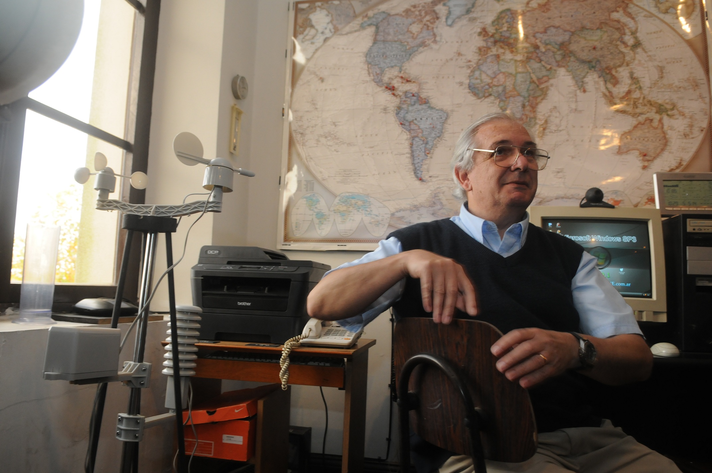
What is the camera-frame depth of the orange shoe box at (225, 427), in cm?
158.0
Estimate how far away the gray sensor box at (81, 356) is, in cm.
82.3
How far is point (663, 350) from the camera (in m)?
1.501
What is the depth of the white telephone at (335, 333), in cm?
154.1
